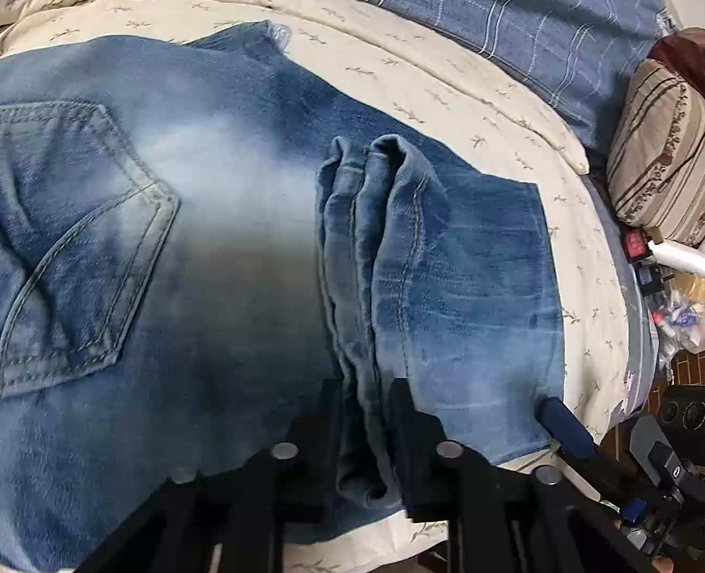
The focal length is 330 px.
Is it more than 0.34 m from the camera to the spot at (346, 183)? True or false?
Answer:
false
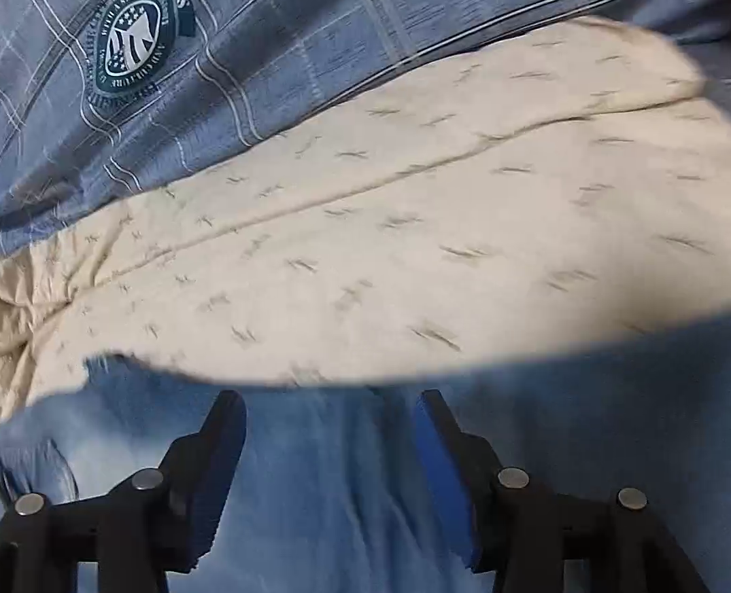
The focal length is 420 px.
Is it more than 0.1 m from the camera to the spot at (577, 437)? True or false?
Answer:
true
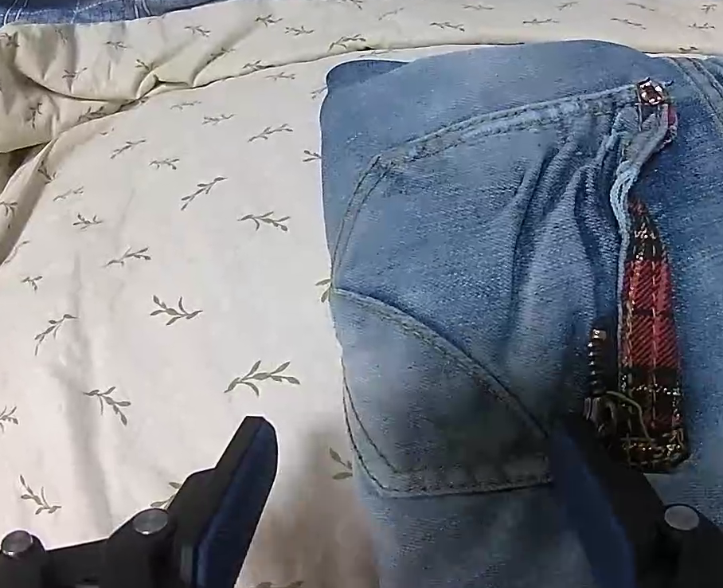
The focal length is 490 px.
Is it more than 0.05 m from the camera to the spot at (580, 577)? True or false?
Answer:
true
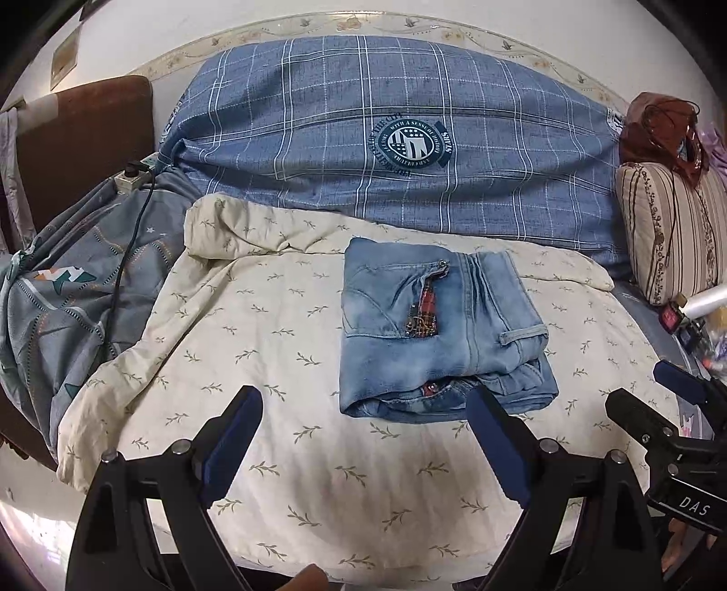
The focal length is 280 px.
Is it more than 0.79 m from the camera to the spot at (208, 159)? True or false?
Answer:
false
